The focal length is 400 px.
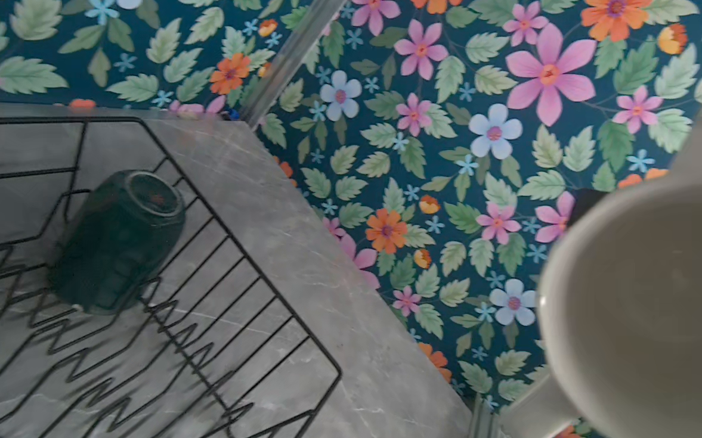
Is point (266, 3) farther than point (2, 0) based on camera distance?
Yes

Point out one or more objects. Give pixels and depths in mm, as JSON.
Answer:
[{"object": "dark green mug", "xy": [116, 243], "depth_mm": 331}]

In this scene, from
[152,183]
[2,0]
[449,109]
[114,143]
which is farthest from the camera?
[449,109]

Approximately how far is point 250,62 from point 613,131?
2.108 ft

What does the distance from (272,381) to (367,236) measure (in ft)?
1.377

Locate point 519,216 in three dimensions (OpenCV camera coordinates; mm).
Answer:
(310, -3, 721)

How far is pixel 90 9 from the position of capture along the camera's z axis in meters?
0.491

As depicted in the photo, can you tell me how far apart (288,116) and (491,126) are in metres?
0.422

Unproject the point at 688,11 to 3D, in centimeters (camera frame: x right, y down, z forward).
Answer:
(49.7, -28.6, 57.8)

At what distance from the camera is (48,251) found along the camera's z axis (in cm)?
39.8

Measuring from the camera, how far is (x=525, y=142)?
69.9 cm

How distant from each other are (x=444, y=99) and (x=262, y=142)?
0.413 metres

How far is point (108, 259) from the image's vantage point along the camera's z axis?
337mm

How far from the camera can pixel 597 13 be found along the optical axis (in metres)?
0.626

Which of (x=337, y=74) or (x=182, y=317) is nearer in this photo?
(x=182, y=317)

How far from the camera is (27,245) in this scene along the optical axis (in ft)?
1.280

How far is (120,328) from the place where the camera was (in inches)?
15.74

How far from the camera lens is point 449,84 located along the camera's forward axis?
2.413 feet
